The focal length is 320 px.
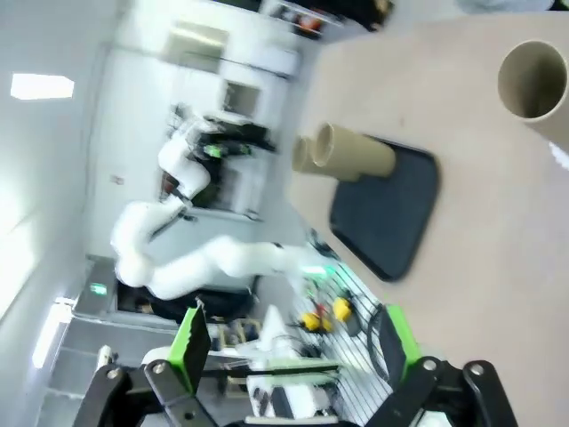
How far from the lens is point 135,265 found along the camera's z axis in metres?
0.951

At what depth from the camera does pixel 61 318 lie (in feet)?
9.888

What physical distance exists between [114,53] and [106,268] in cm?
300.8

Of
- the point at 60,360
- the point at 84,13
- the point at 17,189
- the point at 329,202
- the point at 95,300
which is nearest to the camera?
the point at 329,202

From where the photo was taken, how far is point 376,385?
79.6 cm

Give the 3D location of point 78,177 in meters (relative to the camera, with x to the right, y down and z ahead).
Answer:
(-2.506, -0.552, 3.297)

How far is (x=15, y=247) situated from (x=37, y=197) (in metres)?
0.563

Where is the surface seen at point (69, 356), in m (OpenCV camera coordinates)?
(-2.352, 1.440, 2.723)

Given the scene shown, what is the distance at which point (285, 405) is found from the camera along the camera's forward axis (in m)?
1.167

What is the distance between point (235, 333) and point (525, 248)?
3603 millimetres

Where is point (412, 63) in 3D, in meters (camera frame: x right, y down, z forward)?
(0.271, -0.342, 0.597)

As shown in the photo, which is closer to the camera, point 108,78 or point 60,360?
point 60,360

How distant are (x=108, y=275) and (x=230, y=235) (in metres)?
1.942

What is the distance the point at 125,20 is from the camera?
3198mm

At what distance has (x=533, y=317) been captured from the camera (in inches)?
12.44

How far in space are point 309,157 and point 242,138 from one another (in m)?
3.540

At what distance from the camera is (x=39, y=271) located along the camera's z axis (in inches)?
97.86

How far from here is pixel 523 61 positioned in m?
0.235

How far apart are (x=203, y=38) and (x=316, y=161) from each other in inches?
152.72

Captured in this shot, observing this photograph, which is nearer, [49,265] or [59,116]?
[59,116]

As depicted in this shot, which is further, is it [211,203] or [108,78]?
[211,203]

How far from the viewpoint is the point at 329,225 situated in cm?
84.6

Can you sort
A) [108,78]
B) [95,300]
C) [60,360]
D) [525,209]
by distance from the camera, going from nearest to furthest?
[525,209] < [60,360] < [108,78] < [95,300]
